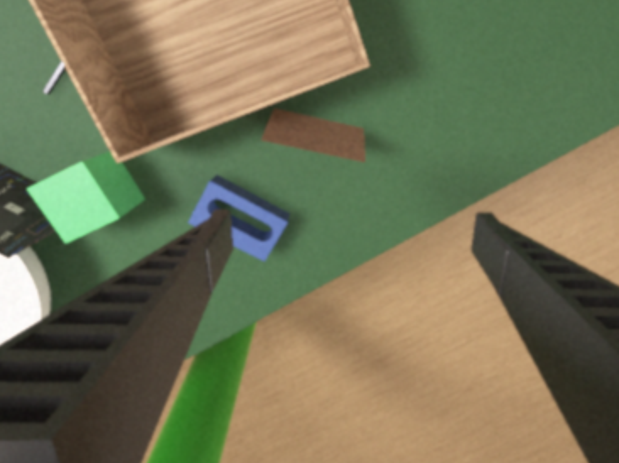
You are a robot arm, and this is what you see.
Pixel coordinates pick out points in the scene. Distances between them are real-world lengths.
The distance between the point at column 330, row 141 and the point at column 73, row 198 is 18.9 centimetres.
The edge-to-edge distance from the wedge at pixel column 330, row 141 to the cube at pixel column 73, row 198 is 12.2 centimetres.
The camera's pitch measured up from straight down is 22 degrees.
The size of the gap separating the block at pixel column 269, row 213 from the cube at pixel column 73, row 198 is 4.3 centimetres.
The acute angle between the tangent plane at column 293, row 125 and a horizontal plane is 73 degrees.
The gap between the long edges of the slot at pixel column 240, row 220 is 1.6 centimetres.
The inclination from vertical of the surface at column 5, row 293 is 90 degrees.
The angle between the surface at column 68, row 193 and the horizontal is 0 degrees.
